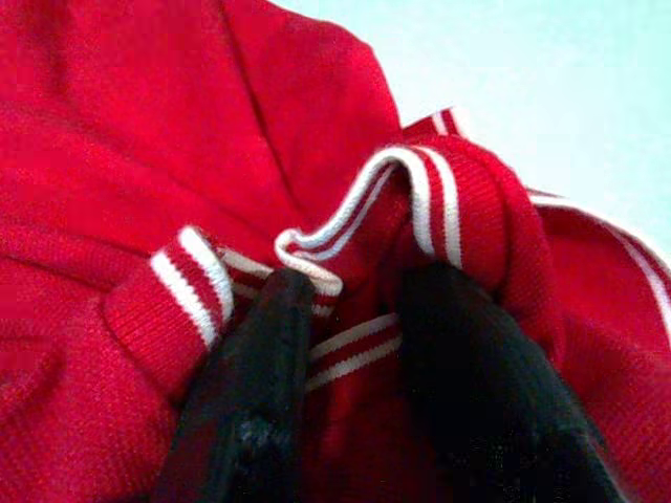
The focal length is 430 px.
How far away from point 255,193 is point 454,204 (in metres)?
0.06

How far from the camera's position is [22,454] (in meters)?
0.06

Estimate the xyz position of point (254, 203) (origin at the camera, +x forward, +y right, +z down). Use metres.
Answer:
(0.115, -0.022, -0.012)

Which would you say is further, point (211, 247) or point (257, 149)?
point (257, 149)

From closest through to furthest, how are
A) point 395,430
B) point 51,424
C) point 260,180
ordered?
1. point 51,424
2. point 395,430
3. point 260,180

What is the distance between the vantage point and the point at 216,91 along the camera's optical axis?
126 mm

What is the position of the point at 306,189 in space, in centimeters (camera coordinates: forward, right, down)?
(11.4, -0.7, -1.6)

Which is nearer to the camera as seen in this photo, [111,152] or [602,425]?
[602,425]

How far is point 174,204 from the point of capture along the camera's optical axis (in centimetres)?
11.0

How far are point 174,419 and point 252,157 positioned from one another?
0.248 ft

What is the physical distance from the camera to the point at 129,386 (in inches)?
2.43

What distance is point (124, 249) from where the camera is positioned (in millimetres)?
99

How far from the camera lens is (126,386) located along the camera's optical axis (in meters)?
0.06

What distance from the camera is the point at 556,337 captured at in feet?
0.26

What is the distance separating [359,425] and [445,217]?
0.05 meters

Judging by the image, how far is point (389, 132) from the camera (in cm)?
10.9

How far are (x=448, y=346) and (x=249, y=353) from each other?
3.2 cm

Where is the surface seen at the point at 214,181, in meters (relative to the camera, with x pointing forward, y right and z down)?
(0.116, -0.033, -0.019)

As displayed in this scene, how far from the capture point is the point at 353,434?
8.7cm

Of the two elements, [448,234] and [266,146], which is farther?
[266,146]

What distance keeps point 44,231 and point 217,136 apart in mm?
50

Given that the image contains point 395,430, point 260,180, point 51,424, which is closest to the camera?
point 51,424

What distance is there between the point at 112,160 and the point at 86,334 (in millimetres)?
63
